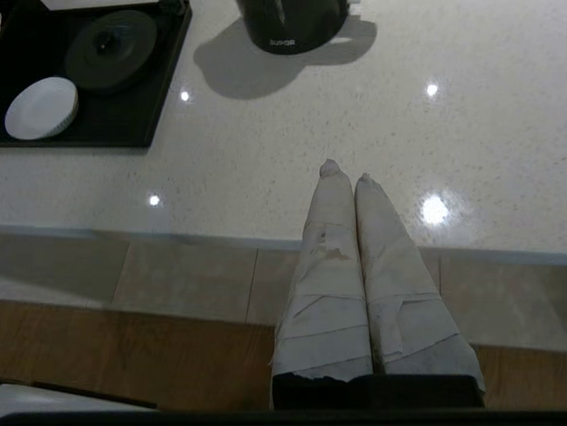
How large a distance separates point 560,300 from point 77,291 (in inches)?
57.94

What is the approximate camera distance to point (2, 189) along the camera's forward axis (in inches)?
19.69

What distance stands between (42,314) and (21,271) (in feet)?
1.554

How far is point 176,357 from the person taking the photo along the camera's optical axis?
1.300m

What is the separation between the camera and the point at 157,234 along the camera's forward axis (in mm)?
440

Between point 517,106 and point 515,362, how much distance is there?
0.913 m

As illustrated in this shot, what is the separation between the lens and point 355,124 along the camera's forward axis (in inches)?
16.63

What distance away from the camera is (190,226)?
0.431 meters

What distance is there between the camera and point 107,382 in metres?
1.337

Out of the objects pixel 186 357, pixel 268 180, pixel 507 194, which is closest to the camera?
pixel 507 194

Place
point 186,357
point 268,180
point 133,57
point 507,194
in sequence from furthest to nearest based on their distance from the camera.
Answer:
1. point 186,357
2. point 133,57
3. point 268,180
4. point 507,194

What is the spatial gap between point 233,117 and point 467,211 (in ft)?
0.948

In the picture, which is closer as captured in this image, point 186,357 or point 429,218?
point 429,218

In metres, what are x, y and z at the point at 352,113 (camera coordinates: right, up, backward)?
(0.079, 0.111, -0.429)

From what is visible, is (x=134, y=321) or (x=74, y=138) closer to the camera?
(x=74, y=138)

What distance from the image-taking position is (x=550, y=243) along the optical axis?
31.9cm

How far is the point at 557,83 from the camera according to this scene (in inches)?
14.67

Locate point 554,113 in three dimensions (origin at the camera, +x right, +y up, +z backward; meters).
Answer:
(0.272, 0.100, -0.361)

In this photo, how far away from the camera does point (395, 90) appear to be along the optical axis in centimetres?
42.5

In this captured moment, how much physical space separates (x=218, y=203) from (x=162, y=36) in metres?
0.274

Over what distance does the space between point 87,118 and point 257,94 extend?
0.740ft

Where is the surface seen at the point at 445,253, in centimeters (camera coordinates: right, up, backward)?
(14.9, -3.7, -34.1)

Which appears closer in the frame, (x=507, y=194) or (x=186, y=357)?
(x=507, y=194)
